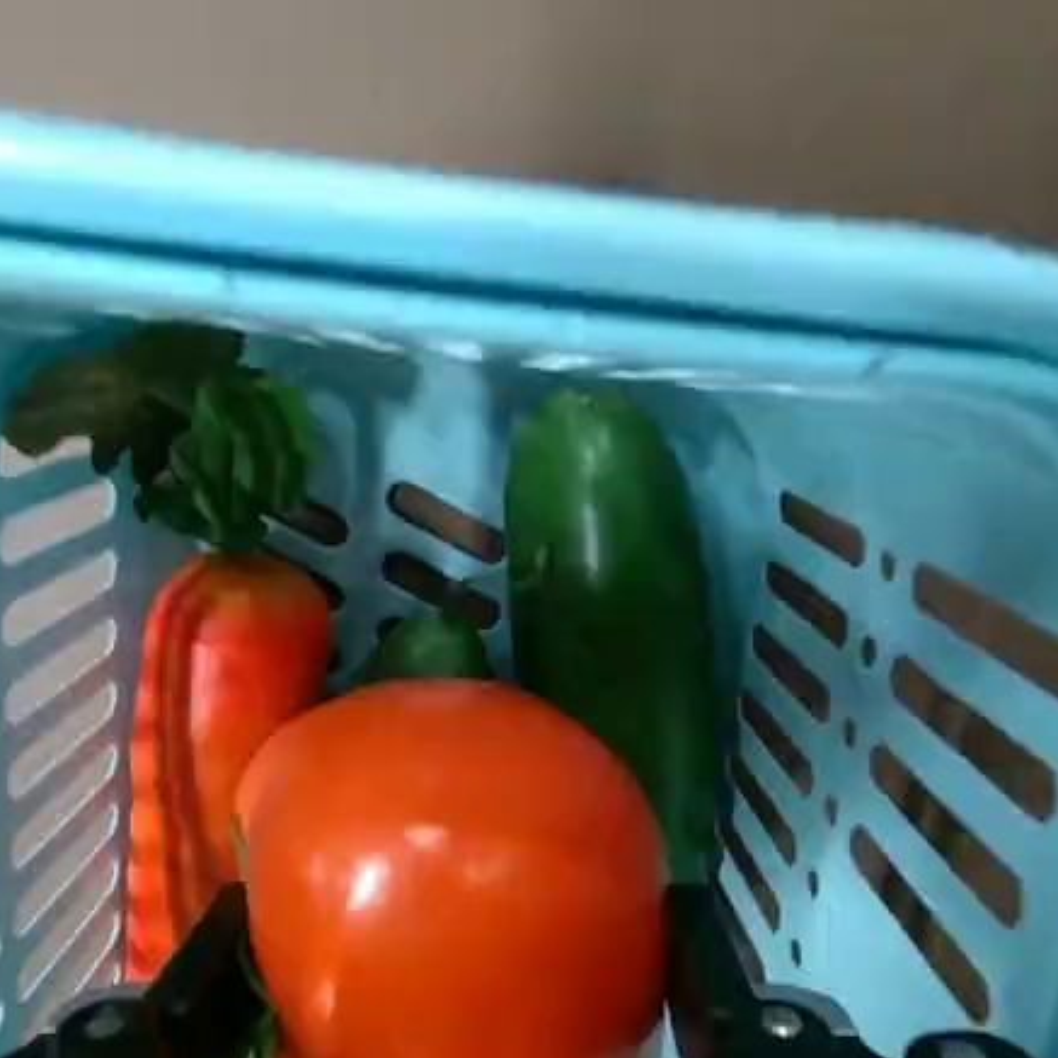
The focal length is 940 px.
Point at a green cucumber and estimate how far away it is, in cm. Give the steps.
Pixel: (608, 608)
Opposite edges: (514, 644), (712, 628)
Apparent size = √((712 - 514)² + (644 - 628)²) = 199 px
Physical size ≈ 4.5 cm
Distance = focal length × physical size / apparent size = 940 × 4.5 / 199 = 21.3 cm
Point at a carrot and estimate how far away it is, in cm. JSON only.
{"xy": [216, 703], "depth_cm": 20.4}
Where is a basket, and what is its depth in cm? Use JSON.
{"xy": [473, 219], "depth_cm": 7.7}
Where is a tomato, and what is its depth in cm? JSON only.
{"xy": [449, 884], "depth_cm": 11.1}
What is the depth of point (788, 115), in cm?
21.3
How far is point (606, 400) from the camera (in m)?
0.205
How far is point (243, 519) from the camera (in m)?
0.213
